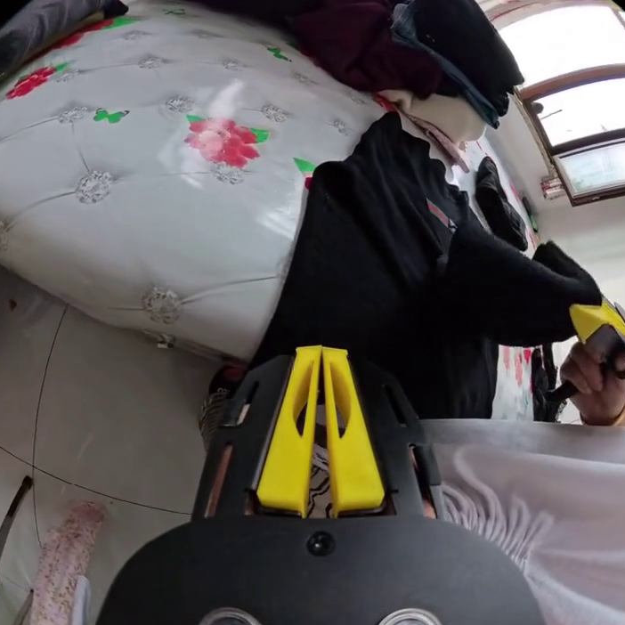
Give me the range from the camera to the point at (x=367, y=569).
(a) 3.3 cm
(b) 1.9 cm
(a)
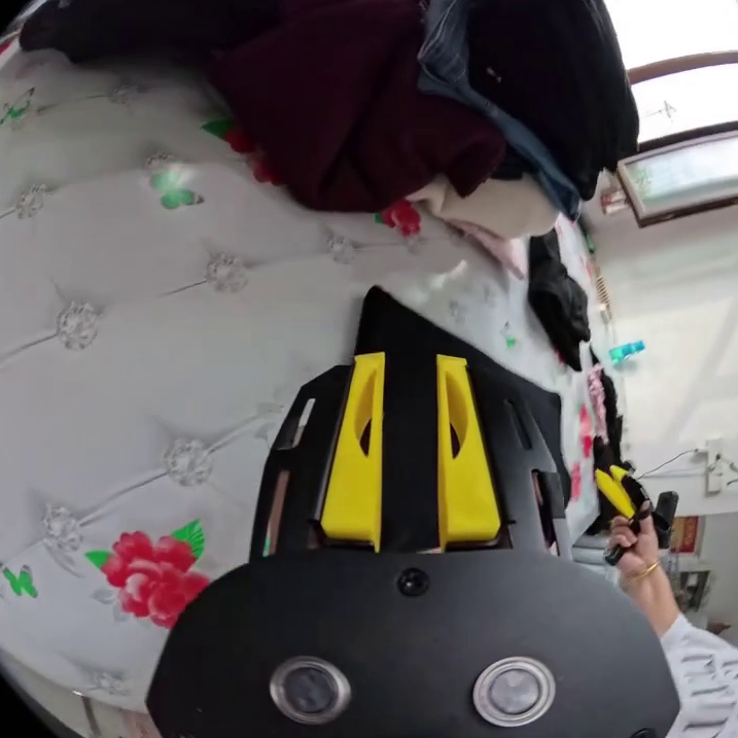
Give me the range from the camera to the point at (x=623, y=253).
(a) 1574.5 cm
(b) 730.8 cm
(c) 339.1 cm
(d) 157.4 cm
(d)
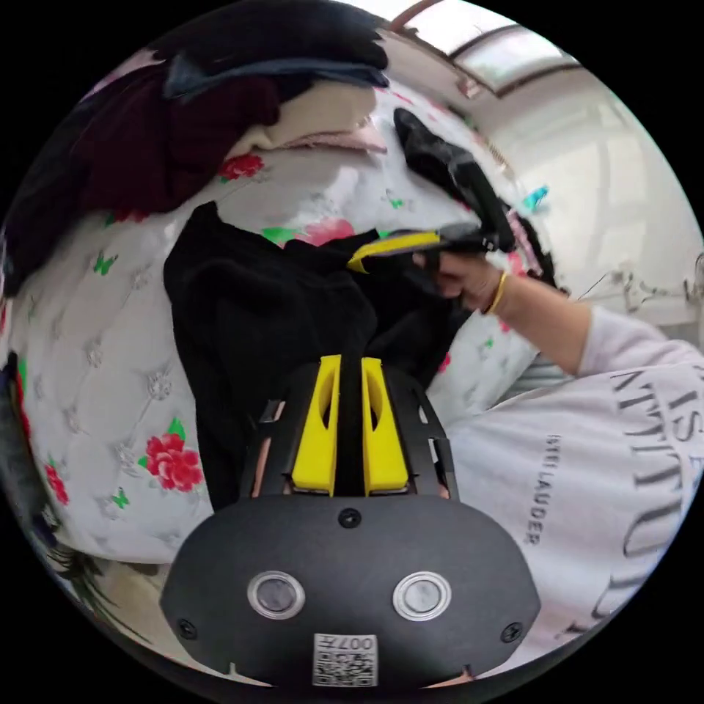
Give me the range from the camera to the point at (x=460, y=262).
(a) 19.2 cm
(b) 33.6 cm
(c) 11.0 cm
(a)
